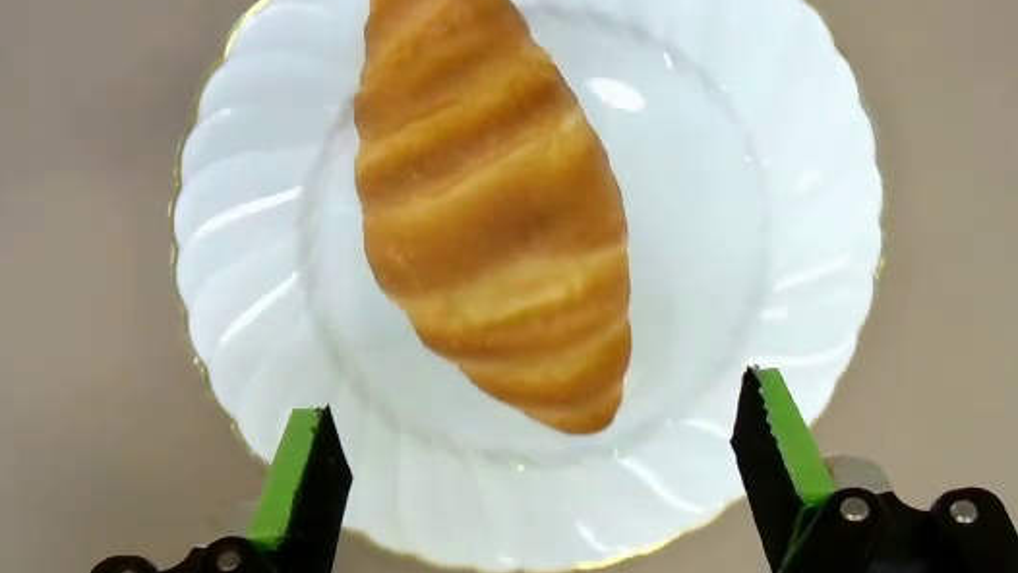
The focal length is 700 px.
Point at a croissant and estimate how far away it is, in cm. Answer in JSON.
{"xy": [492, 210], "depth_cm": 16.6}
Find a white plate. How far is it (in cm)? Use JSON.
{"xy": [713, 84], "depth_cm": 20.0}
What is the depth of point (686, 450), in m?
0.223
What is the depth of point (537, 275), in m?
0.170
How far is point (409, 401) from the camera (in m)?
0.217
